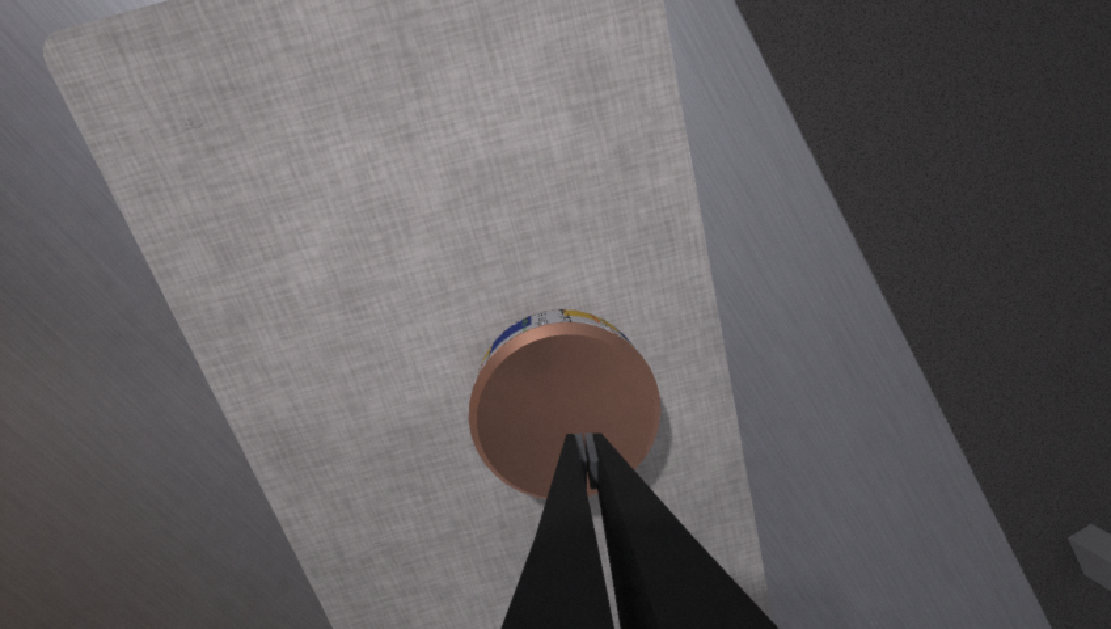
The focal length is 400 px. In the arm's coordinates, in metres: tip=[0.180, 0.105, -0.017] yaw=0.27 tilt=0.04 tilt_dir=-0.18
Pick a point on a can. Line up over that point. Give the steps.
Can: pixel (560, 396)
Going straight down, the gripper lands at: (568, 385)
Error right in the picture ≈ -0.003 m
Error up in the picture ≈ -0.004 m
Picture right, in the arm's axes = (cos(yaw), sin(yaw)) = (cos(0.27), sin(0.27)) = (0.964, 0.267)
Picture up, in the arm's axes = (-sin(yaw), cos(yaw)) = (-0.267, 0.964)
Move = error right * picture right + error up * picture up = -0.003 * (0.964, 0.267) + (-0.004) * (-0.267, 0.964) = (-0.002, -0.005) m
Goal = tip + move = (0.180, 0.105) + (-0.002, -0.005) = (0.178, 0.100) m
Distance to move = sqrt((-0.002)^2 + (-0.005)^2) = 0.005 m
Lined up to begin with (within 0.02 m)? 0.005 < 0.02, so yes
